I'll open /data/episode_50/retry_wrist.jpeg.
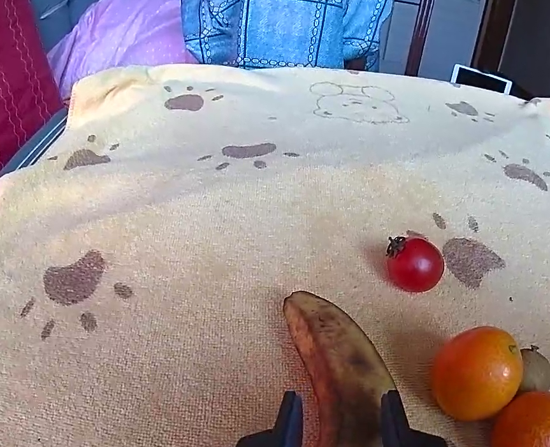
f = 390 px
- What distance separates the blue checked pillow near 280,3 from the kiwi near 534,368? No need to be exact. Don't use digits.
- sixty-two centimetres
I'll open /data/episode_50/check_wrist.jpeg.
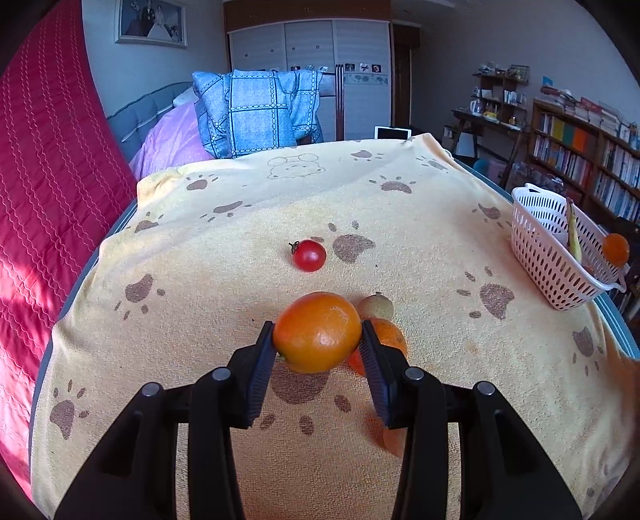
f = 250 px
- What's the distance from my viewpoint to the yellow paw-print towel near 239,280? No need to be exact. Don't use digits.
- twenty-two centimetres
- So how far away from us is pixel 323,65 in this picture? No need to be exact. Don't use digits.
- two hundred seventy centimetres
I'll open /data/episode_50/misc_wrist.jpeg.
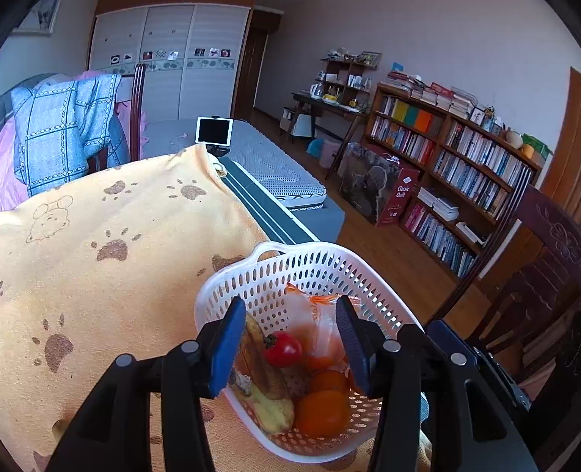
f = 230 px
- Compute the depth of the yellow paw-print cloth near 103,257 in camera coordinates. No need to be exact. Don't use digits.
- twenty-two centimetres
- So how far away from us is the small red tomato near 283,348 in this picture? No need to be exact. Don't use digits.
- sixteen centimetres
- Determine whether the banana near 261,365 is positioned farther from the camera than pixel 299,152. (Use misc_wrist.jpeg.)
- no
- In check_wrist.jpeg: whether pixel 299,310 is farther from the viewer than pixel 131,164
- no
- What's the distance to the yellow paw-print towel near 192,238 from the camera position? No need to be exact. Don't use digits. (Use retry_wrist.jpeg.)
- twenty-two centimetres
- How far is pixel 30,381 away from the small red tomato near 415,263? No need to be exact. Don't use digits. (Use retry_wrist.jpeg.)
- twenty centimetres
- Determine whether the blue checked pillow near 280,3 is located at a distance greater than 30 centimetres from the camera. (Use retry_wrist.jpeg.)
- yes
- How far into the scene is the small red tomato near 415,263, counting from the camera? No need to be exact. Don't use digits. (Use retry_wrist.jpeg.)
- nineteen centimetres
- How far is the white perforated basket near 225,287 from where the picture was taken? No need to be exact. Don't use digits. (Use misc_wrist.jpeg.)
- eighteen centimetres
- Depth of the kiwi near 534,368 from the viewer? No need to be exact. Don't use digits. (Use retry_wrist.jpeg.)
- thirteen centimetres
